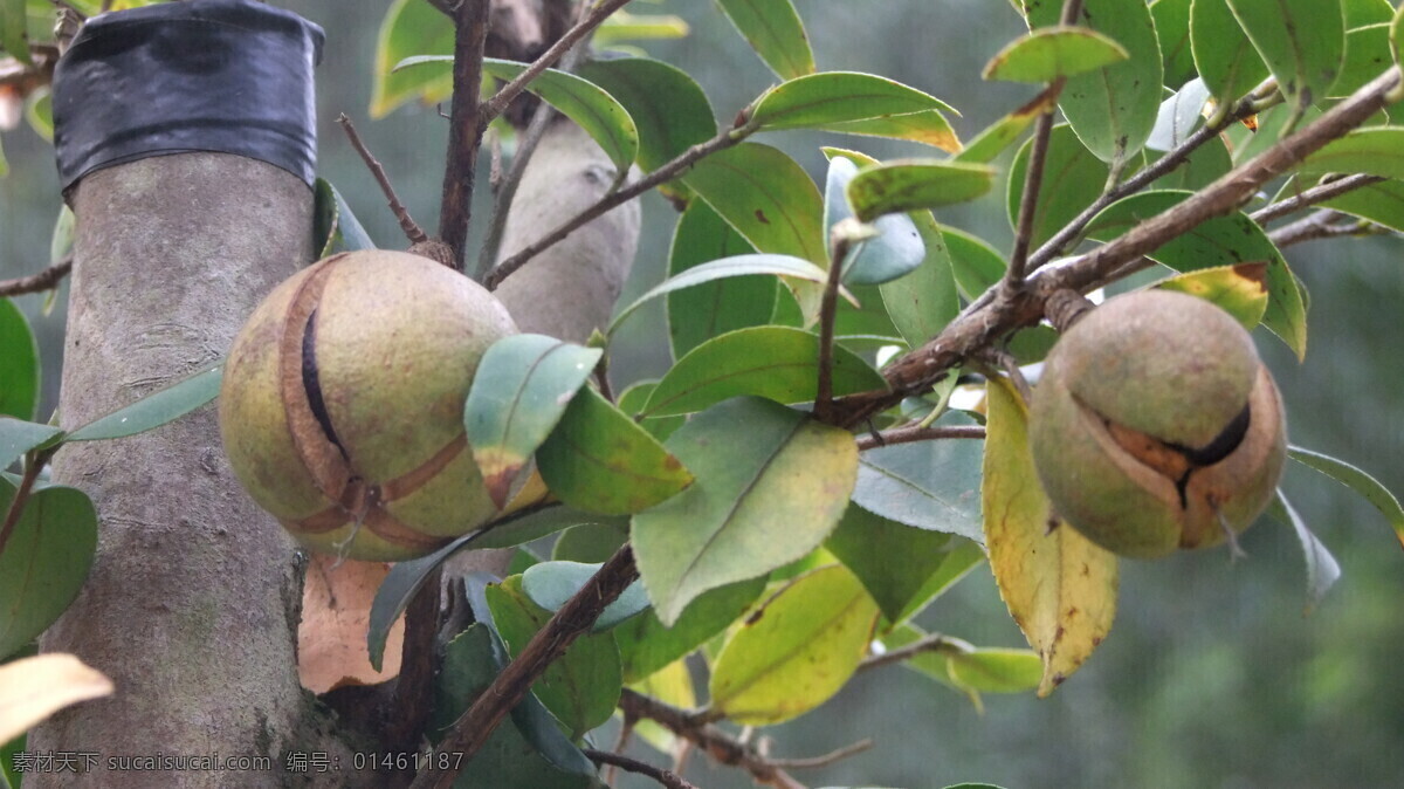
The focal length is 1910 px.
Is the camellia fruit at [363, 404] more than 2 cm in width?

Yep

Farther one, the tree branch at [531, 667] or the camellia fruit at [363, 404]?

The tree branch

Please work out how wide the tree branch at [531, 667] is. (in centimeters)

0.4 cm

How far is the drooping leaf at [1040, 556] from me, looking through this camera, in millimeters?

274 mm

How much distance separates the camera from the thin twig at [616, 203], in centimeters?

32.5 cm

